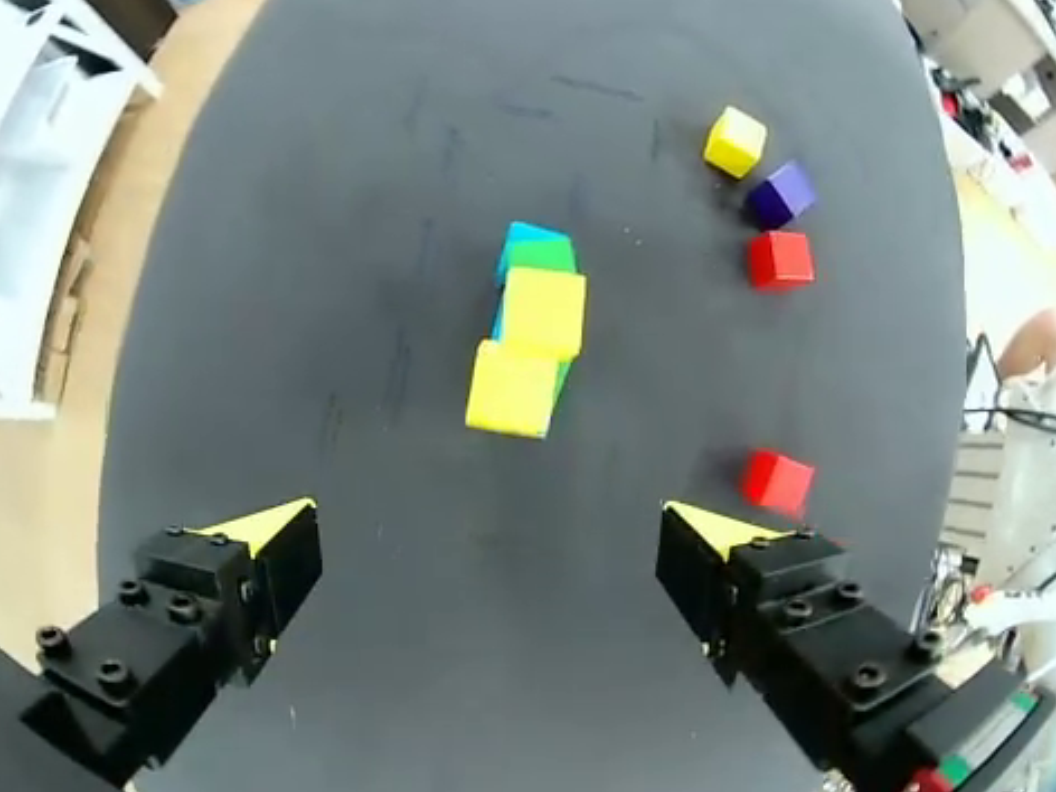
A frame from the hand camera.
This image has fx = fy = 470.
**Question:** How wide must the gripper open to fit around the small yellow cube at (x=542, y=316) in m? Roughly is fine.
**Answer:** 0.03 m.

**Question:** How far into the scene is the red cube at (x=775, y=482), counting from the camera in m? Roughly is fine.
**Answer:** 0.22 m.

